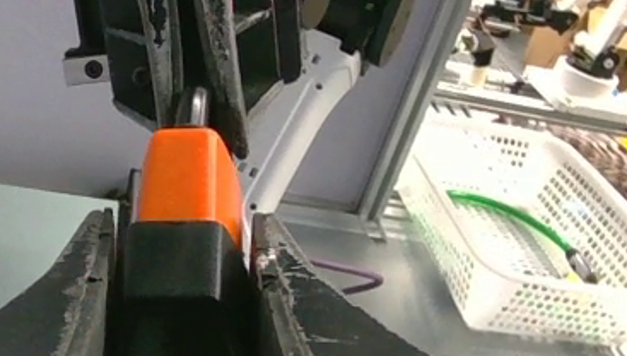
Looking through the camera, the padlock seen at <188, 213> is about twelve centimetres away.
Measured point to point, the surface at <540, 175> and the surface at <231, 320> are one hundred four centimetres apart.
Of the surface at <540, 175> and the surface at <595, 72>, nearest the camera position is the surface at <540, 175>.
